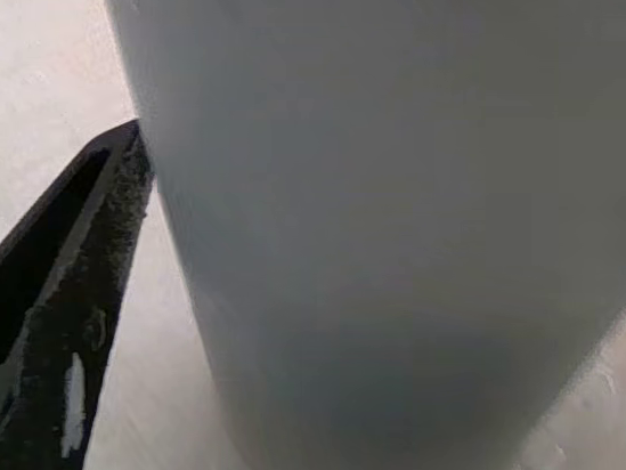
What is the depth value of the point at <114, 112>, in cm?
Answer:
about 18.6 cm
Which of the point at <7, 98> and the point at <136, 356> is at the front, depth-wise?
Answer:
the point at <136, 356>
Estimate depth: the point at <56, 131>. Answer in cm.
Answer:
about 18.1 cm
Tell me how far into the scene the point at <596, 397> sits, measured from the camera. Answer in cm.
Answer:
about 13.8 cm
